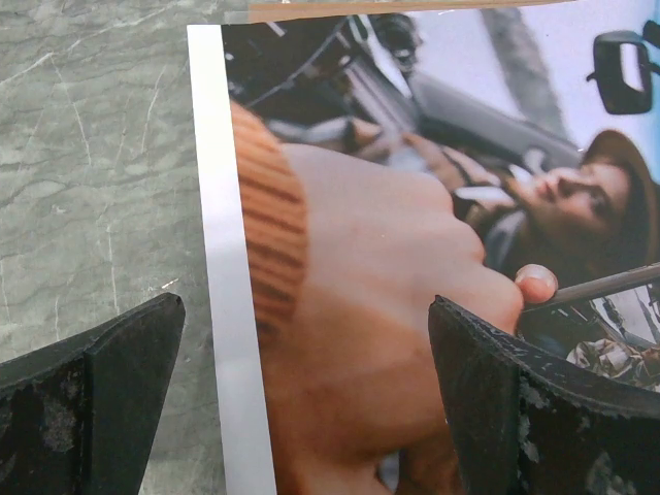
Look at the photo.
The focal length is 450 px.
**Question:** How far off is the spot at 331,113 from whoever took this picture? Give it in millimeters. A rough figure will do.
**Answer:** 208 mm

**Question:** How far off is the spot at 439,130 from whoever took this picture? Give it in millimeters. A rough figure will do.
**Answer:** 210 mm

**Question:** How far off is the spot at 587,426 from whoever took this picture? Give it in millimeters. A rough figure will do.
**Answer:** 62 mm

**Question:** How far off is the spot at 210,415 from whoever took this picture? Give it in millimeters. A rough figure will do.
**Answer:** 163 mm

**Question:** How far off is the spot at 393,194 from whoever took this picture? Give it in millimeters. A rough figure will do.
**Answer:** 195 mm

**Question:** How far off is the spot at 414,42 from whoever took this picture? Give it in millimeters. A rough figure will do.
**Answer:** 228 mm

